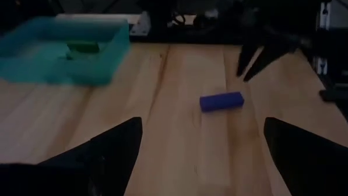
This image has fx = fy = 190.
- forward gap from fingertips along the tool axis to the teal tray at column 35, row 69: 0.27 m
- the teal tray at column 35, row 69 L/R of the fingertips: left
